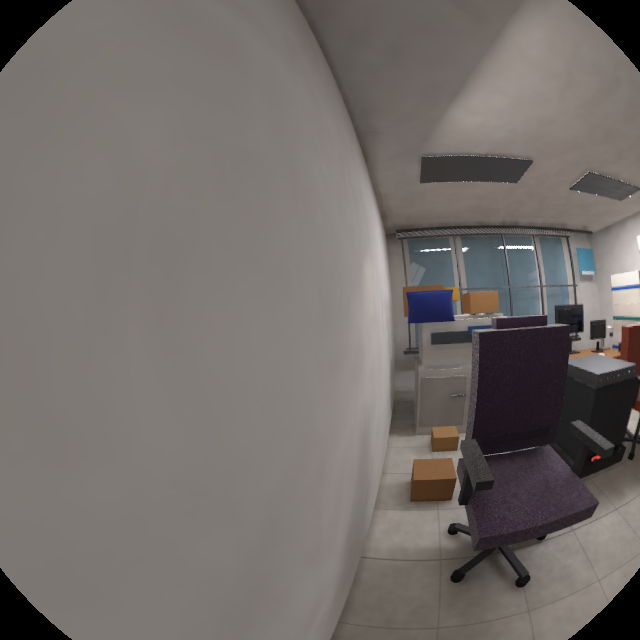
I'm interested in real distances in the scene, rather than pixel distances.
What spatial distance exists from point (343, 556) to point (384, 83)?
250.1cm

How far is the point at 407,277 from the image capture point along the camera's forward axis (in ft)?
13.95

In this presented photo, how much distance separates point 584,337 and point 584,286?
1069 mm

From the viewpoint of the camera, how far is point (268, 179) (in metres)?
0.31

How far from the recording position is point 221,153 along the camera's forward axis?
21.3cm

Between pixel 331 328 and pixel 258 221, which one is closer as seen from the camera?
pixel 258 221

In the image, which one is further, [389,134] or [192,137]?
[389,134]

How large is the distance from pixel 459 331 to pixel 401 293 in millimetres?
1940

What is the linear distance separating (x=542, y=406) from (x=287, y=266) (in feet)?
4.97

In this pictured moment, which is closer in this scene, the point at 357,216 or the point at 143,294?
the point at 143,294

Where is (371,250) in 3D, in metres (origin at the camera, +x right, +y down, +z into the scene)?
(0.343, -0.462, 1.555)

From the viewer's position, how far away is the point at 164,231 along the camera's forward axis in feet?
0.52

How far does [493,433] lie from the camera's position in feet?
3.31

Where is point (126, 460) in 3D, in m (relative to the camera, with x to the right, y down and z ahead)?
(-0.131, 0.095, 0.108)

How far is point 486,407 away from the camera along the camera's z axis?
1.03 metres

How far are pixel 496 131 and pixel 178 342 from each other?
2.55 meters

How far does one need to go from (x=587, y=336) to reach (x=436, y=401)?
14.330ft

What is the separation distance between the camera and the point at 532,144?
122.1 centimetres

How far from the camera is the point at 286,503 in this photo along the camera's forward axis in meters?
0.30

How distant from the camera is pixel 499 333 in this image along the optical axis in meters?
1.01

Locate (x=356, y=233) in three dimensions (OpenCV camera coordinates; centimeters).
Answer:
(16.1, -38.0, 101.9)

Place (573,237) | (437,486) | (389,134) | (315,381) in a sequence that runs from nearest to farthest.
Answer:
(315,381), (437,486), (389,134), (573,237)

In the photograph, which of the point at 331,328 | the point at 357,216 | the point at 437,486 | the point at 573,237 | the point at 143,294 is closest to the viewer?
the point at 143,294
